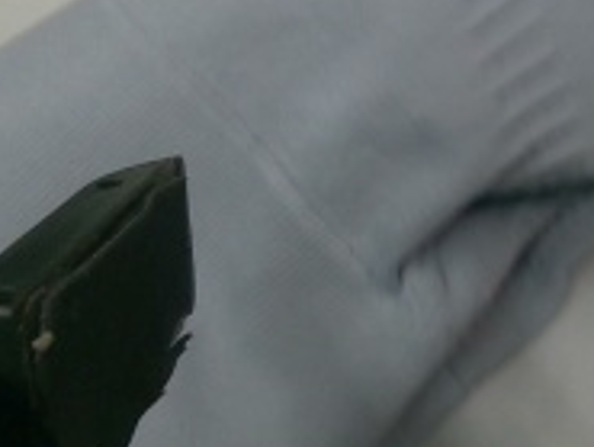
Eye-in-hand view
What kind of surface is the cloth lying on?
A plain, off-white surface

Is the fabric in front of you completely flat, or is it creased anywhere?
It is creased, with folds bunched up towards the right side.

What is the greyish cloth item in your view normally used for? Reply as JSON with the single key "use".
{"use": "being worn as clothing"}

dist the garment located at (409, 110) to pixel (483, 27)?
about 0.022 meters

